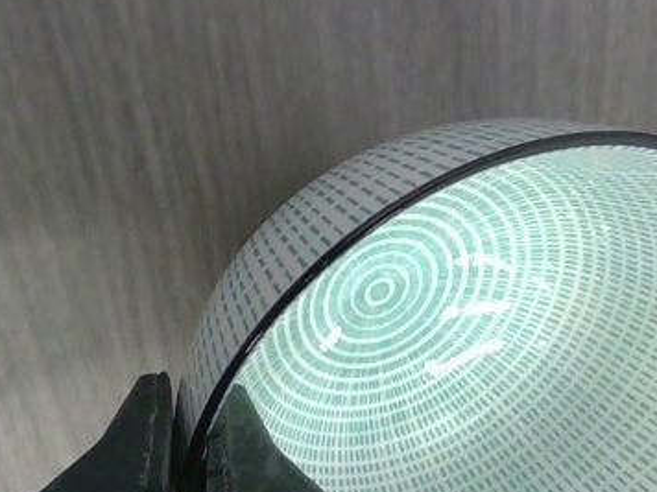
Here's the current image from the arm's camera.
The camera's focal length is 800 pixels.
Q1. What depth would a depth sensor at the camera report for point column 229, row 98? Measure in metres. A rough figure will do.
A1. 0.17

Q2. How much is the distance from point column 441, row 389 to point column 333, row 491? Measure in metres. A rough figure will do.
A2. 0.03

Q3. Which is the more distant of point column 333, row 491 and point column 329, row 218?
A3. point column 333, row 491

